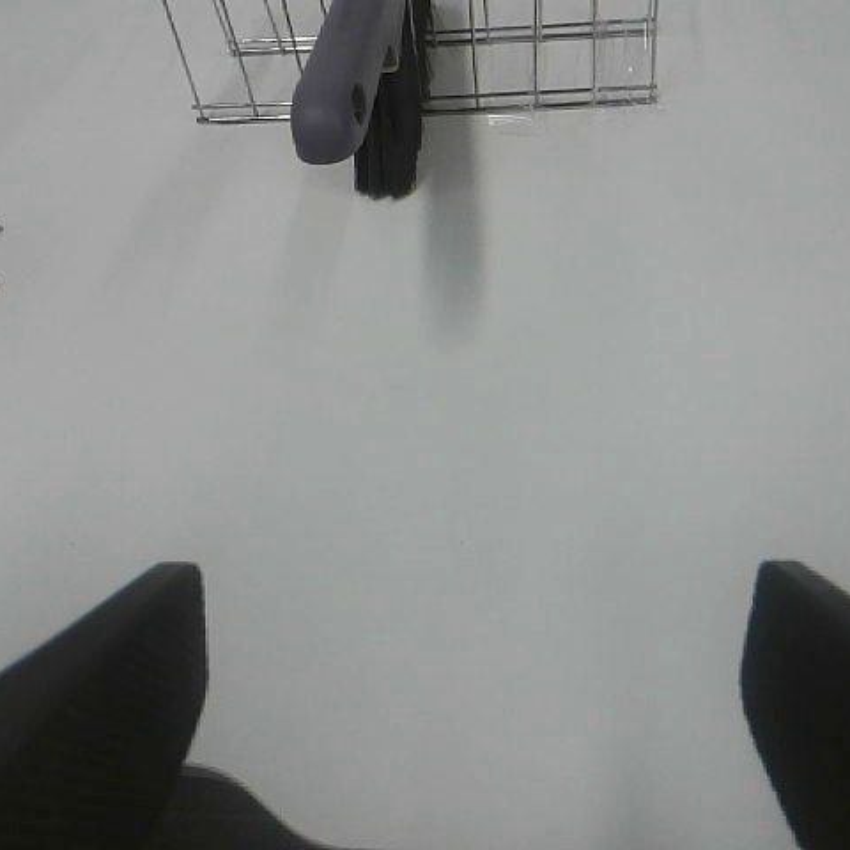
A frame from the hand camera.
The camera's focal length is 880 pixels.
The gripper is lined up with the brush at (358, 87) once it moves 4.2 centimeters to the left and 6.0 centimeters up.
